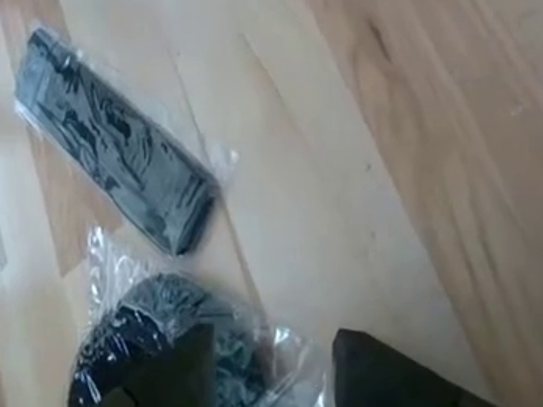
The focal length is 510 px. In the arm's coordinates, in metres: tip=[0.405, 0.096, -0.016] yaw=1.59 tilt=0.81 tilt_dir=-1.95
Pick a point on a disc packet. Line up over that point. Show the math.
Disc packet: pixel (241, 392)
Spot straight below the gripper: (275, 343)
Offset right in the picture ≈ 0.000 m
Offset up in the picture ≈ -0.009 m
Picture right, in the arm's axes = (cos(yaw), sin(yaw)) = (cos(1.59), sin(1.59)) = (-0.019, 1.000)
Picture up, in the arm's axes = (-sin(yaw), cos(yaw)) = (-1.000, -0.019)
Move = offset right * picture right + offset up * picture up = 0.000 * (-0.019, 1.000) + (-0.009) * (-1.000, -0.019) = (0.009, 0.000) m
New position = tip + move = (0.405, 0.096) + (0.009, 0.000) = (0.414, 0.096) m
Length of the move = sqrt(0.009^2 + 0.000^2) = 0.009 m
Lined up already (within 0.02 m)? 0.009 < 0.02, so yes
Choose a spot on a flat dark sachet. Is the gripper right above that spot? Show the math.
Flat dark sachet: pixel (115, 141)
Spot straight below the gripper: (275, 343)
Offset right in the picture ≈ -0.044 m
Offset up in the picture ≈ 0.046 m
Picture right, in the arm's axes = (cos(yaw), sin(yaw)) = (cos(1.59), sin(1.59)) = (-0.019, 1.000)
Picture up, in the arm's axes = (-sin(yaw), cos(yaw)) = (-1.000, -0.019)
Move = offset right * picture right + offset up * picture up = -0.044 * (-0.019, 1.000) + 0.046 * (-1.000, -0.019) = (-0.045, -0.045) m
New position = tip + move = (0.405, 0.096) + (-0.045, -0.045) = (0.360, 0.051) m
Length of the move = sqrt((-0.045)^2 + (-0.045)^2) = 0.064 m
Lined up (within 0.02 m)? 0.064 >= 0.02, so no
